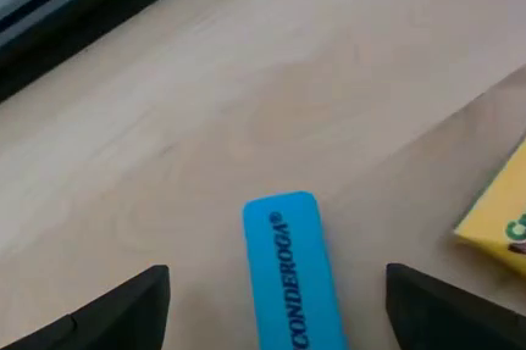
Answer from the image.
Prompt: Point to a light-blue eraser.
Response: (298, 304)

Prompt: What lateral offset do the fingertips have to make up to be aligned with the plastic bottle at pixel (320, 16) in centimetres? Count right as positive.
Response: Plastic bottle not visible

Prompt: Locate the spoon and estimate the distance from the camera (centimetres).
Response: Spoon not found

